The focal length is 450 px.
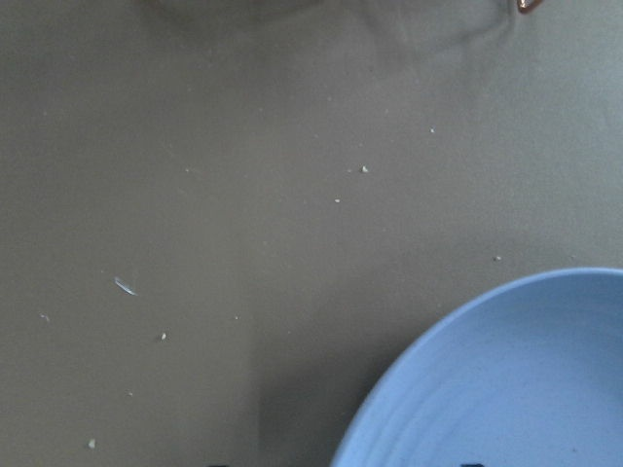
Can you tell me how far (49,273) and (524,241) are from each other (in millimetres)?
193

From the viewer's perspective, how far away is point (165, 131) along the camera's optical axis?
0.177 m

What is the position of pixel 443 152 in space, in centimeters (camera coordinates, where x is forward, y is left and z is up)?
(19.9, -5.8, 3.7)

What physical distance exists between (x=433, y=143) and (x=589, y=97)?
8.6cm

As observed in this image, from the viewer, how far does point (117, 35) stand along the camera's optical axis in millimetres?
178

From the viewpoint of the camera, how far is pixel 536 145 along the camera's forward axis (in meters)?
0.208

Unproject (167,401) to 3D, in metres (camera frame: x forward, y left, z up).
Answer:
(0.166, 0.053, -0.061)

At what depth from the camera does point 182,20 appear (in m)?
0.183

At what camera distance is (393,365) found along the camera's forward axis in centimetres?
18.3

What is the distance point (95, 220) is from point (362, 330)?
111 mm

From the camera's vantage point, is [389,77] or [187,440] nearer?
[187,440]

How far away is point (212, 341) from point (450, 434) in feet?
0.330

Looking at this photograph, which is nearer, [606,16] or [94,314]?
[94,314]

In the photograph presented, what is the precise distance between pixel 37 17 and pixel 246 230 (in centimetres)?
11.4

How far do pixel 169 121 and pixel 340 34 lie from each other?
82mm

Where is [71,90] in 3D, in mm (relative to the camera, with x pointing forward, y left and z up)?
(172, 91, 55)

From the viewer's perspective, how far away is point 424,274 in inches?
7.51

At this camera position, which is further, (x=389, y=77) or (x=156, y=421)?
(x=389, y=77)

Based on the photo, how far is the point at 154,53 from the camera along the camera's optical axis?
0.179 metres

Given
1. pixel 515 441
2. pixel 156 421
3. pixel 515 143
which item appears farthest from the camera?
pixel 515 143

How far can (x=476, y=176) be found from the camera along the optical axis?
0.657 feet

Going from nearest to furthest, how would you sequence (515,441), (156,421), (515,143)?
(156,421) < (515,441) < (515,143)

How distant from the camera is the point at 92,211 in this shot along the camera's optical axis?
0.168 m
